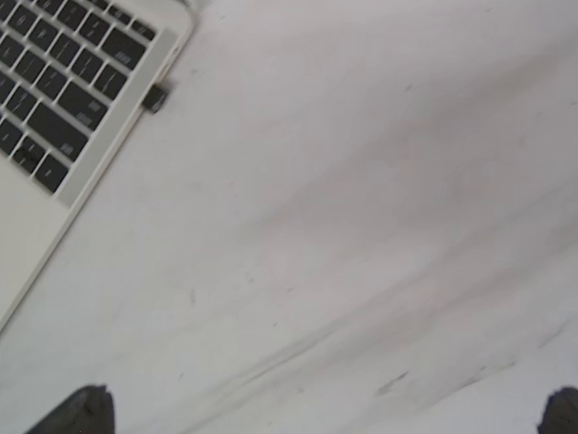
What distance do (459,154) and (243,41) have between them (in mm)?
128

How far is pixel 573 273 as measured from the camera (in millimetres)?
187

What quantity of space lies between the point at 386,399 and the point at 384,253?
58mm

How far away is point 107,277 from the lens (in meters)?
0.247

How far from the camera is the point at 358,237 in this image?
8.40 inches

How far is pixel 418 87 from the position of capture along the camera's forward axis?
0.690 feet

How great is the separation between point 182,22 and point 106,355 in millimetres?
169

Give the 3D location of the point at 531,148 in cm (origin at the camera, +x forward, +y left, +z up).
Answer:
(19.4, -11.2, 2.9)

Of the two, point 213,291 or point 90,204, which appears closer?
point 213,291

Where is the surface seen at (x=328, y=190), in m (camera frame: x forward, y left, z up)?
(0.219, -0.020, 0.013)

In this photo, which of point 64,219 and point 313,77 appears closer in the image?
point 313,77

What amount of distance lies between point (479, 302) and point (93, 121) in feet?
0.724

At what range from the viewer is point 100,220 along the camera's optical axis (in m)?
0.252

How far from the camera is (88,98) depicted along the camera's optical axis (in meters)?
0.261

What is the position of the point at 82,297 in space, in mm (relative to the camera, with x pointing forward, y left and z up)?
(250, 106, -37)

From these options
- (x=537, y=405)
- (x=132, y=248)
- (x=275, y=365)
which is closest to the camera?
(x=537, y=405)

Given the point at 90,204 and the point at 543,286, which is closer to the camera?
the point at 543,286

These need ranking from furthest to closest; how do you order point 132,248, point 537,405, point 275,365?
point 132,248, point 275,365, point 537,405

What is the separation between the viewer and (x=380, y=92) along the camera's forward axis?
0.215m

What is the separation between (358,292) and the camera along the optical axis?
0.694ft

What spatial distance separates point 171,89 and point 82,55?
2.45 inches

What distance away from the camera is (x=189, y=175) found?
0.793ft
